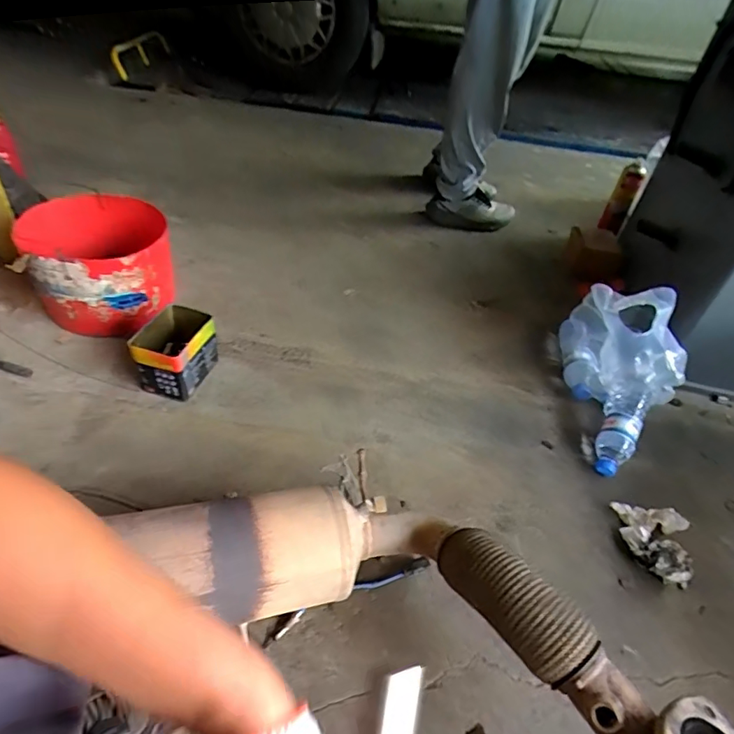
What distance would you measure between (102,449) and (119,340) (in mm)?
228

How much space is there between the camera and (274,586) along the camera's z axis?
1.805 ft

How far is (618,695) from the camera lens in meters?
0.48

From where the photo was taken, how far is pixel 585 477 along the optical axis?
2.819 ft

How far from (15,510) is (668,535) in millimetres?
870

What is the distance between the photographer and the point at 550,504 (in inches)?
31.96

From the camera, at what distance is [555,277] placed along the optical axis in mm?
1285

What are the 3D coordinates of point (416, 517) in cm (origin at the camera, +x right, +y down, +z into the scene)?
(6.7, 20.3, 66.2)

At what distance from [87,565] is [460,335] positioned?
90.1cm

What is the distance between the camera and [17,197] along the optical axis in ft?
3.56

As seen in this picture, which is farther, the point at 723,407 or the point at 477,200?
the point at 477,200

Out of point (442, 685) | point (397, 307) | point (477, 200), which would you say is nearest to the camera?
point (442, 685)

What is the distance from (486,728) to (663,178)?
1.35m

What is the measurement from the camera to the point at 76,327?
932 millimetres

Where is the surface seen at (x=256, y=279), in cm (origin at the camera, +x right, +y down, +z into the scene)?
(-23.0, -18.2, 102.6)

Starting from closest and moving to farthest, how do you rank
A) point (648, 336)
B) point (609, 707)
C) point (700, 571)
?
point (609, 707)
point (700, 571)
point (648, 336)

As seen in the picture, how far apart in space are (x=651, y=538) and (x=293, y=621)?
0.55 metres

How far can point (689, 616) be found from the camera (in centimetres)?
70.4

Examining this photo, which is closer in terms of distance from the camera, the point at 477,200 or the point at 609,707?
the point at 609,707

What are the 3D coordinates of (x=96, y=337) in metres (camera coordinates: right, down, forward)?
(-0.513, -0.056, 0.933)

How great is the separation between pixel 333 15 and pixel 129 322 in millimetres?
1681

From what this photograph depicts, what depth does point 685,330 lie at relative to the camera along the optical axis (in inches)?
38.86
